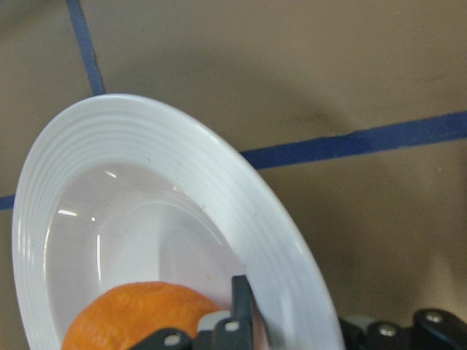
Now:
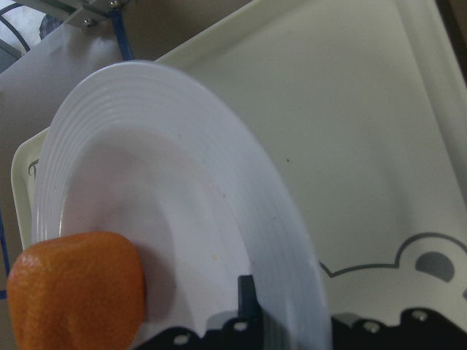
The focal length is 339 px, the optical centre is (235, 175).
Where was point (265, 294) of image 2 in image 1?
moved
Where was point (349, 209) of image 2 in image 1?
out of view
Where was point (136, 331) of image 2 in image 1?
out of view
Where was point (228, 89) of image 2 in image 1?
out of view
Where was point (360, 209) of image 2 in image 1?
out of view
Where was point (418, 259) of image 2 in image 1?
out of view
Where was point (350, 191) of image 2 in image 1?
out of view
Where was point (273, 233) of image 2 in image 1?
moved
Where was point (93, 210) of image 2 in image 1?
out of view
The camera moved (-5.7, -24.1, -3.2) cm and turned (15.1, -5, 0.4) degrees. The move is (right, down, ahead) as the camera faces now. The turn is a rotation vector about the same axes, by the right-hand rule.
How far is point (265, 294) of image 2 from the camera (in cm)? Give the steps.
Match in image 1: it moved, so can't triangulate
Depth by eye ~ 11.8 cm
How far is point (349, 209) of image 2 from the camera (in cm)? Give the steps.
Match in image 1: out of view, so can't triangulate
Depth by eye ~ 18.7 cm
